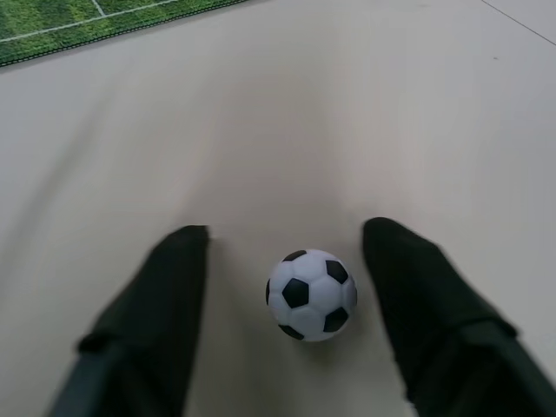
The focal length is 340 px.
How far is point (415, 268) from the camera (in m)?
0.071
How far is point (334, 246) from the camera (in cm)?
10.2
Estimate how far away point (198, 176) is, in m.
0.117
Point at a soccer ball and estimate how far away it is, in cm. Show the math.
Location: (311, 294)
Opposite edges: (291, 253), (333, 335)
Size in pixels = √((333 − 291)² + (335 − 253)²) = 92 px
Physical size ≈ 2.3 cm
Distance = focal length × physical size / size in pixels = 340 × 2.3 / 92 = 8.5 cm
